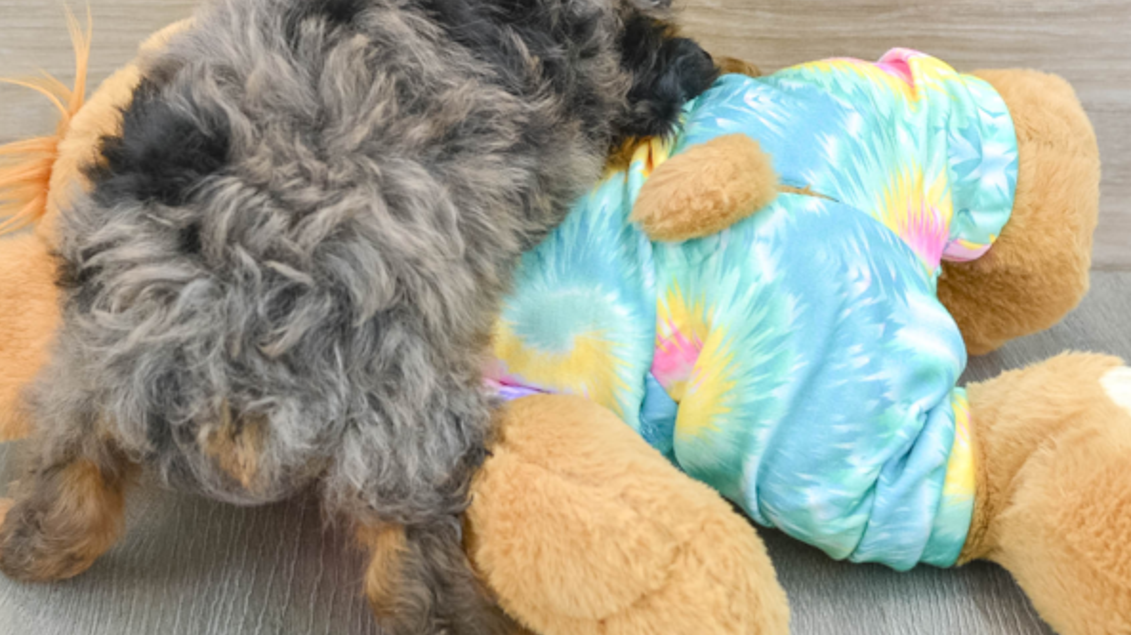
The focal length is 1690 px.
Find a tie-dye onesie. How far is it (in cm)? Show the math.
Pixel: (794, 306)
Endpoints: (668, 454), (981, 81)
Size in the image = √((981 − 668)² + (454 − 81)²) = 487 px
Real size ≈ 17.1 cm
Distance from the camera = focal length × real size / size in the image = 1690 × 17.1 / 487 = 59.3 cm
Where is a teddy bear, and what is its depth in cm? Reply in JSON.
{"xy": [786, 391], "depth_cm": 57.2}
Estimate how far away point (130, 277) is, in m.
0.55
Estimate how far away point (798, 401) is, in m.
0.57
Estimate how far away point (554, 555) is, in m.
0.54
